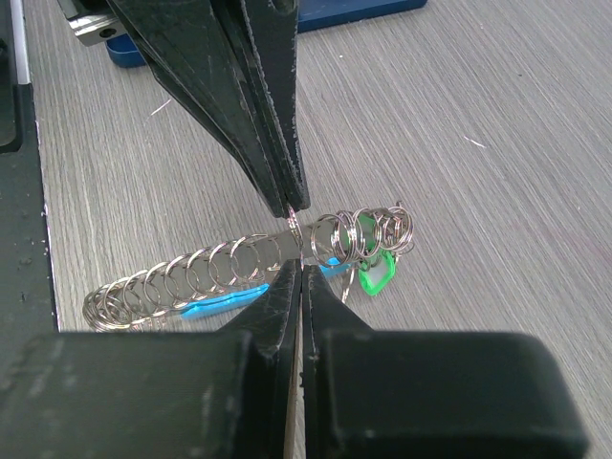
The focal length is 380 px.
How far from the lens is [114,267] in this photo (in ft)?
0.877

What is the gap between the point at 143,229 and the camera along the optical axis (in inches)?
11.10

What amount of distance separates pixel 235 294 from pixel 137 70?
0.240 meters

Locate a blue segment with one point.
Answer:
(215,304)

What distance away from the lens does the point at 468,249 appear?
0.309 meters

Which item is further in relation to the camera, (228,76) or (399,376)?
(228,76)

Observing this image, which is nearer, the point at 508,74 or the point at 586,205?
the point at 586,205

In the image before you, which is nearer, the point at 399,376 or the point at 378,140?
the point at 399,376

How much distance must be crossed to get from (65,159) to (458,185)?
0.332 m

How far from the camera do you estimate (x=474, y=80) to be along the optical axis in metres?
0.394

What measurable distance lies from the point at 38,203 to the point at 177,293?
194mm

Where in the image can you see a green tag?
(375,277)

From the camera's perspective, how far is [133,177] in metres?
0.298

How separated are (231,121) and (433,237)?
9.34 inches

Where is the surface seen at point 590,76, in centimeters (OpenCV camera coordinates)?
(32.1, -17.3, 42.1)

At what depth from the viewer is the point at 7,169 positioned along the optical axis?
11.31 inches

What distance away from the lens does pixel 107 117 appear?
12.56 inches

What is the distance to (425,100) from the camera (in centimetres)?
37.3

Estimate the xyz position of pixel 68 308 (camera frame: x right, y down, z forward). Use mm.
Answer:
(-162, 54, 252)
